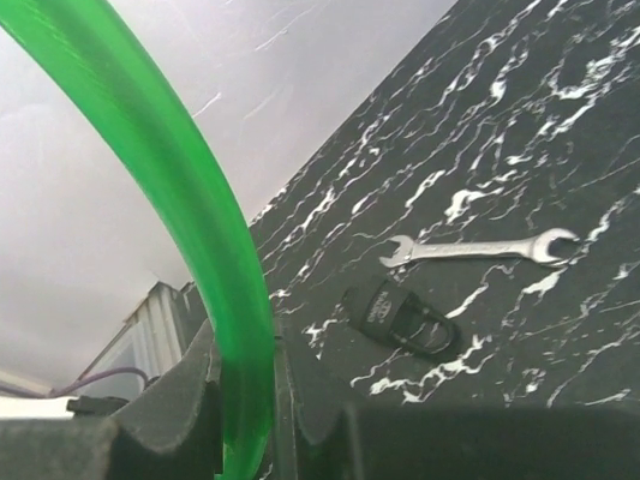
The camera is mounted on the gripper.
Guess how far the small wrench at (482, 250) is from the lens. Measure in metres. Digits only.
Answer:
0.483
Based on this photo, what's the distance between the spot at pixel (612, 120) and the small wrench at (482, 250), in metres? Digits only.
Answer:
0.151
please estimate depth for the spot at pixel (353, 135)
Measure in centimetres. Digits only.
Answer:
69.8
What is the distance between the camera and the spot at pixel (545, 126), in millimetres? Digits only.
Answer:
511
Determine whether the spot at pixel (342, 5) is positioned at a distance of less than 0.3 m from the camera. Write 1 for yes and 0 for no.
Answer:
0
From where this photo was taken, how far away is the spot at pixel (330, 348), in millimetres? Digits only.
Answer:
538
